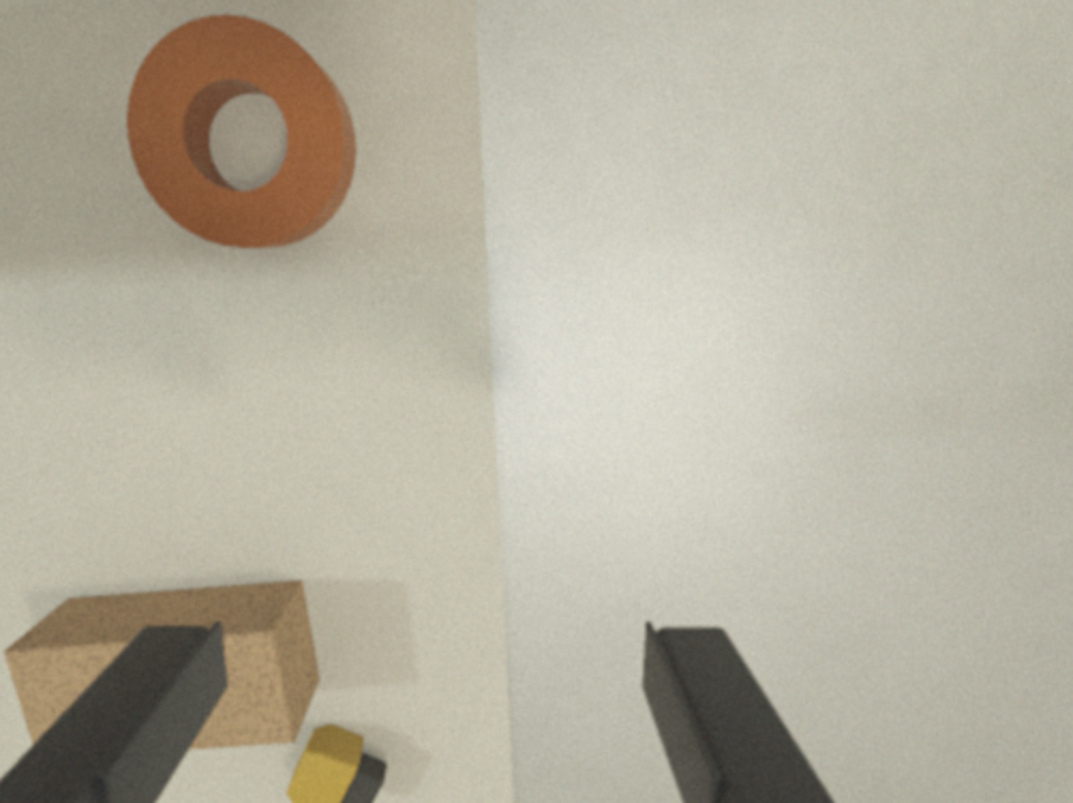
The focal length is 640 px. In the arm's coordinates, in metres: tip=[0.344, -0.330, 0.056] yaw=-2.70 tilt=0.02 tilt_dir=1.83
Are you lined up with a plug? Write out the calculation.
Plug: pixel (337, 776)
Spot straight below the gripper: (465, 437)
Offset right in the image ≈ -0.051 m
Offset up in the image ≈ -0.134 m
Image right, in the arm's axes = (cos(yaw), sin(yaw)) = (cos(-2.70), sin(-2.70)) = (-0.904, -0.427)
Image up, in the arm's axes = (-sin(yaw), cos(yaw)) = (0.427, -0.904)
Move = offset right × image right + offset up × image up = -0.051 × (-0.904, -0.427) + (-0.134) × (0.427, -0.904) = (-0.011, 0.143) m
Target = tip + move = (0.344, -0.330) + (-0.011, 0.143) = (0.333, -0.187) m
Length of the move = √((-0.011)² + 0.143²) = 0.143 m
Lined up (within 0.02 m)? 0.143 ≥ 0.02, so no
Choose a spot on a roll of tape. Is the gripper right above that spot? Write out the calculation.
Roll of tape: pixel (187, 116)
Spot straight below the gripper: (465, 437)
Offset right in the image ≈ -0.082 m
Offset up in the image ≈ 0.106 m
Image right, in the arm's axes = (cos(yaw), sin(yaw)) = (cos(-2.70), sin(-2.70)) = (-0.904, -0.427)
Image up, in the arm's axes = (-sin(yaw), cos(yaw)) = (0.427, -0.904)
Move = offset right × image right + offset up × image up = -0.082 × (-0.904, -0.427) + 0.106 × (0.427, -0.904) = (0.119, -0.061) m
Target = tip + move = (0.344, -0.330) + (0.119, -0.061) = (0.463, -0.391) m
Length of the move = √(0.119² + (-0.061)²) = 0.134 m
Lined up (within 0.02 m)? 0.134 ≥ 0.02, so no
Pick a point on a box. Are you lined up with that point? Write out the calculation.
Box: pixel (253, 654)
Spot straight below the gripper: (465, 437)
Offset right in the image ≈ -0.071 m
Offset up in the image ≈ -0.067 m
Image right, in the arm's axes = (cos(yaw), sin(yaw)) = (cos(-2.70), sin(-2.70)) = (-0.904, -0.427)
Image up, in the arm's axes = (-sin(yaw), cos(yaw)) = (0.427, -0.904)
Move = offset right × image right + offset up × image up = -0.071 × (-0.904, -0.427) + (-0.067) × (0.427, -0.904) = (0.036, 0.091) m
Target = tip + move = (0.344, -0.330) + (0.036, 0.091) = (0.380, -0.239) m
Length of the move = √(0.036² + 0.091²) = 0.098 m
Lined up (within 0.02 m)? 0.098 ≥ 0.02, so no
